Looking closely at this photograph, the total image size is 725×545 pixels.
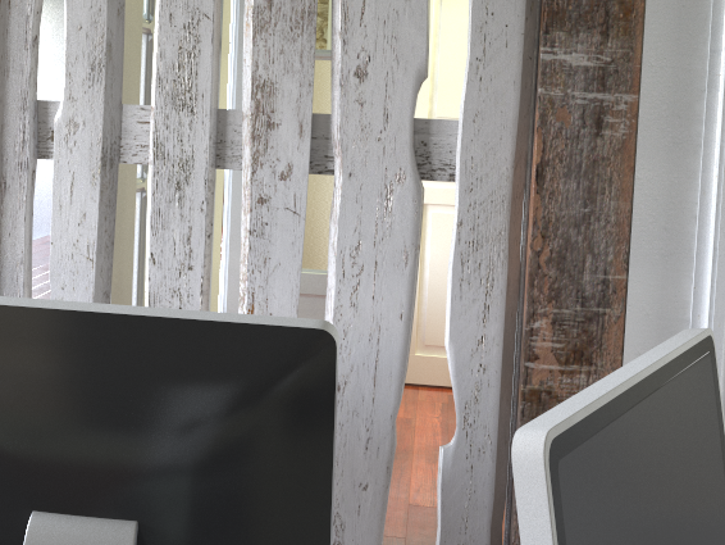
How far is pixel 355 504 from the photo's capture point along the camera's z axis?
2.28 meters

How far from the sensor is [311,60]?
216 centimetres

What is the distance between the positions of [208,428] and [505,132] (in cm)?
123

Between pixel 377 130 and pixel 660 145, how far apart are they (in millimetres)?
519

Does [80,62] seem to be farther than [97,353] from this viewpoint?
Yes

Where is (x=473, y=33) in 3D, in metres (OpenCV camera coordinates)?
(0.21, -0.45, 2.13)

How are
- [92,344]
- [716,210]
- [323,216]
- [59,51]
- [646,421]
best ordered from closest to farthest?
[646,421] → [92,344] → [716,210] → [323,216] → [59,51]

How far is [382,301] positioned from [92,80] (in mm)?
719

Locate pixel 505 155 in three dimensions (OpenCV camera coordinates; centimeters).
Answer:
(27, -22, 216)

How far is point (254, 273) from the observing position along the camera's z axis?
2.23 m

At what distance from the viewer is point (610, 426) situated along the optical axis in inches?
34.2

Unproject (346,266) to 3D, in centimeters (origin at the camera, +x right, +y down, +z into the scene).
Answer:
(-3, -1, 221)

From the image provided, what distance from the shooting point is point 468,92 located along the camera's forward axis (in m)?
2.15

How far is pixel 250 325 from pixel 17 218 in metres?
1.33

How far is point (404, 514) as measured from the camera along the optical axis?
4046 millimetres

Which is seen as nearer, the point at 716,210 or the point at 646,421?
the point at 646,421

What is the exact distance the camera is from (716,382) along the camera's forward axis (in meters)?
1.16

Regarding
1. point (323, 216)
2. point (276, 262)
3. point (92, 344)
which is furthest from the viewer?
point (323, 216)

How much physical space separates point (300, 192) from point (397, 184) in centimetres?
19

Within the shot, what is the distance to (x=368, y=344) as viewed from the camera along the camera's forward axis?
2.23 meters

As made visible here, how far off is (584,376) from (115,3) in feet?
3.77

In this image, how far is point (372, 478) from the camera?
2274 mm

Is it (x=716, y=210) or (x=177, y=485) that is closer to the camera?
(x=177, y=485)
